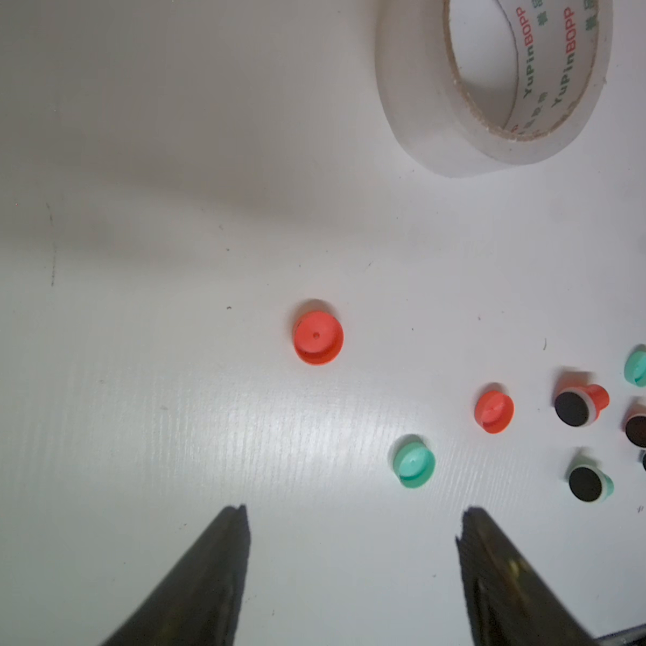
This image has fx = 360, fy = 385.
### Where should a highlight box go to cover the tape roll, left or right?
Right

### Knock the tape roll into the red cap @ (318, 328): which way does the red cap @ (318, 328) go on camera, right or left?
Left

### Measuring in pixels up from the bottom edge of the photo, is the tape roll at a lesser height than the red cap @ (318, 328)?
No

